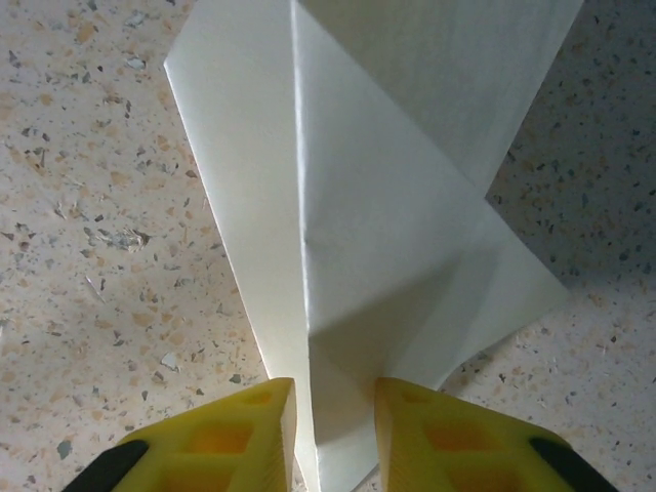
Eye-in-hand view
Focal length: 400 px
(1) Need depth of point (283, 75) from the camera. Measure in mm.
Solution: The depth is 108 millimeters.
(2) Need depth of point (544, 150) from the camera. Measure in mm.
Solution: The depth is 123 millimeters.
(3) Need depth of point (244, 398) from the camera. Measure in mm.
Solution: The depth is 80 millimeters.
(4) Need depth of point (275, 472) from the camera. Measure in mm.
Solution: The depth is 67 millimeters.
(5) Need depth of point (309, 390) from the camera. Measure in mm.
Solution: The depth is 117 millimeters.
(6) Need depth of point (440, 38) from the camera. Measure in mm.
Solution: The depth is 115 millimeters.
